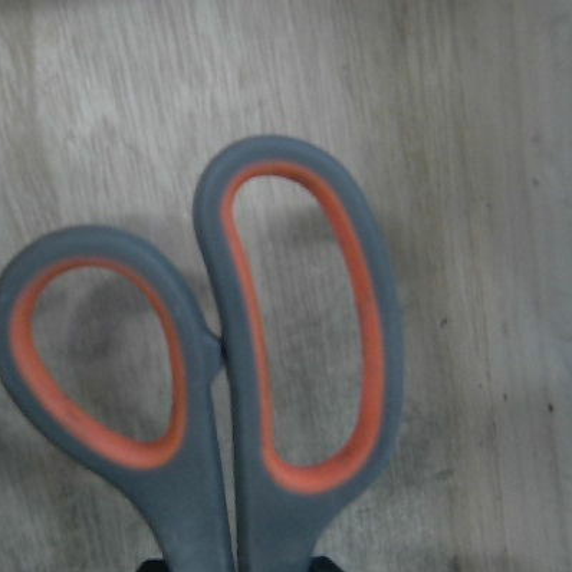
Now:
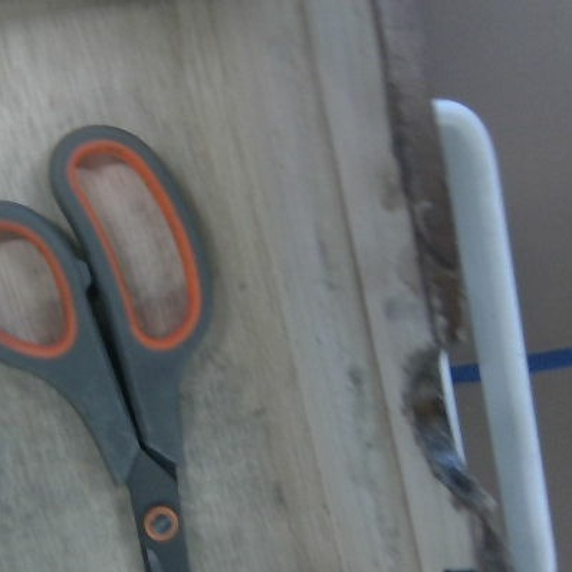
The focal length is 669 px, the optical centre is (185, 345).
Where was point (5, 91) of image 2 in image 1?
[187, 61]
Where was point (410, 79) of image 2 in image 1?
out of view
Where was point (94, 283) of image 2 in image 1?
moved
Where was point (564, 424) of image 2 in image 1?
out of view
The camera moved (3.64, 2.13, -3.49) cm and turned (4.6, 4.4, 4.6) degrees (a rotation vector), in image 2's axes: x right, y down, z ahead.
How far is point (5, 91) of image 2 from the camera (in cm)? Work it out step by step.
In image 1: (187, 61)
Lens distortion: small
Without the rotation = (187, 61) rotated by (-4.6, -4.4, -4.6) degrees = (116, 124)
Shift in x = 116 - 5 = 111 px
Pixels from centre = 116 - 185 = -69 px
Depth = (focal length * move right - pixels from centre * move ahead) / shift = (669 * 3.64 - (-69) * (-3.49)) / 111 = (2435.16 - 240.81) / 111 = 2194.35 / 111 = 19.8 cm
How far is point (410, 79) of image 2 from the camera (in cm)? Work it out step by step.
In image 1: out of view, so can't triangulate
Estimated depth ~ 16.0 cm
